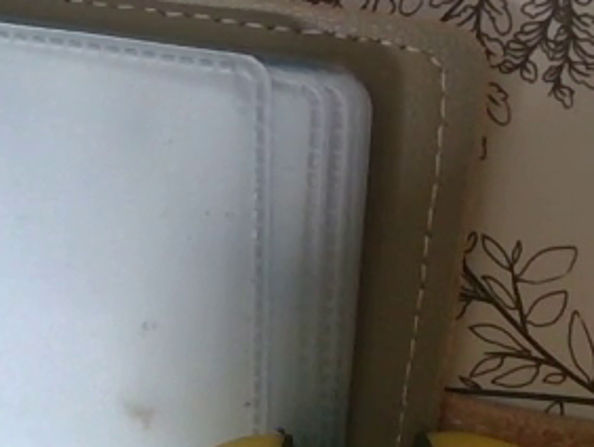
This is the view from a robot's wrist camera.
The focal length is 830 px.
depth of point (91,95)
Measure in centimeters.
8.9 cm
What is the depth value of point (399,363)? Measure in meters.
0.090 m
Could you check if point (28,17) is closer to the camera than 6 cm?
No
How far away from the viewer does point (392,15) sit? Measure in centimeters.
8.3 cm
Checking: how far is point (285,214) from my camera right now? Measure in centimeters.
8.4 cm
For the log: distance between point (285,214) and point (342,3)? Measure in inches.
0.9 in
